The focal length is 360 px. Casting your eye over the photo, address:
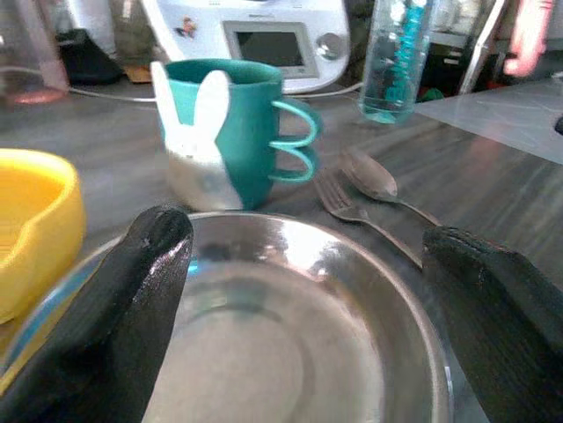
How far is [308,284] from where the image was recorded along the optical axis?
0.644 ft

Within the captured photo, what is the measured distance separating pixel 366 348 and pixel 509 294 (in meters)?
0.114

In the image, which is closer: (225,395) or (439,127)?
(225,395)

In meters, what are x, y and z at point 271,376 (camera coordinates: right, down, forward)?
(-0.005, 0.072, 0.157)

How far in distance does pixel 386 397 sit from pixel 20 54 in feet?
1.689

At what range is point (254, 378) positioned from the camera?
6.16 inches

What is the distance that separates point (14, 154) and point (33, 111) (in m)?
0.269

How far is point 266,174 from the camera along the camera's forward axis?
0.775ft

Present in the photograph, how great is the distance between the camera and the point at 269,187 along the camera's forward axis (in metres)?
0.249

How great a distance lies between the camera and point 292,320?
0.181m

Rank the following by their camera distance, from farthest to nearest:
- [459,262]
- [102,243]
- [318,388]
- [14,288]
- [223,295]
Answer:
[102,243] > [223,295] > [318,388] > [14,288] > [459,262]

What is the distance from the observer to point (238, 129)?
208mm

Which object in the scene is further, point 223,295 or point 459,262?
point 223,295

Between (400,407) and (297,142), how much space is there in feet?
0.491

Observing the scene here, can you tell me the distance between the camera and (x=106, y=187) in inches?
10.95

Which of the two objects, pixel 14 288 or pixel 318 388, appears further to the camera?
pixel 318 388

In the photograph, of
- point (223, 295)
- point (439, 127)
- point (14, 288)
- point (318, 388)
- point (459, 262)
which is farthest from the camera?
point (439, 127)

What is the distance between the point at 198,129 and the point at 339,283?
11.9 centimetres

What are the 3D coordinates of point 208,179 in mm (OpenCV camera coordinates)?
(-47, -21, 226)

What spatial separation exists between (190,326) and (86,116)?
0.329 metres

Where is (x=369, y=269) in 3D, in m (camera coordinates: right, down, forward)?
(0.044, 0.029, 0.185)

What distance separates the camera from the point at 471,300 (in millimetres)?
77

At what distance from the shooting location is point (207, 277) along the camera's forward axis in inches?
7.59
